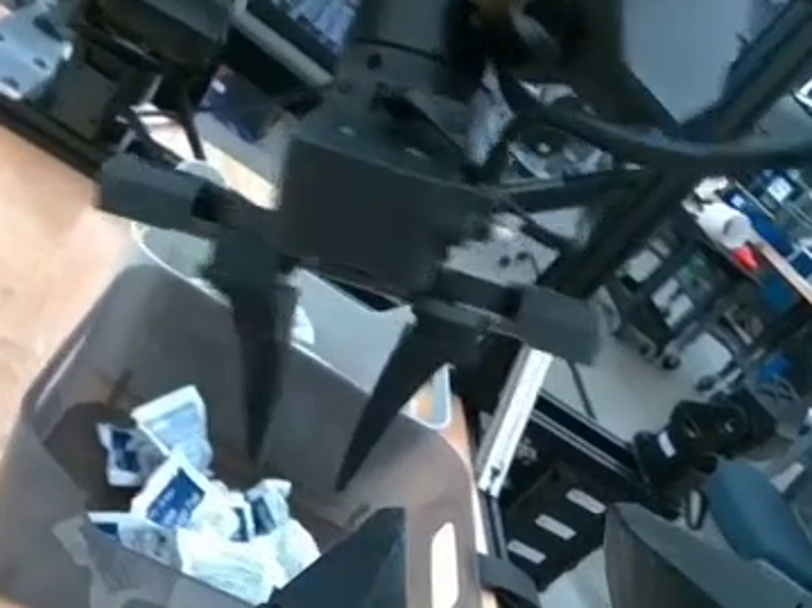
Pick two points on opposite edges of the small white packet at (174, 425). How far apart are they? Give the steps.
True size ≈ 3.3 cm
Edge pixels: (162, 396), (192, 464)
Size in the image = √((192 - 162)² + (464 - 396)²) = 74 px
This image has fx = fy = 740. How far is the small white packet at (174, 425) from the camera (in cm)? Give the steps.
Depth = focal length · true size / size in the image = 740 · 3.3 / 74 = 33.0 cm
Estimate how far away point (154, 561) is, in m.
0.255
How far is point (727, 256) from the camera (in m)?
4.319
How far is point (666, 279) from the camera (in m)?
4.479
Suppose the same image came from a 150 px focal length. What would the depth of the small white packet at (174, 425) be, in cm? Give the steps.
Depth = focal length · true size / size in the image = 150 · 3.3 / 74 = 6.7 cm
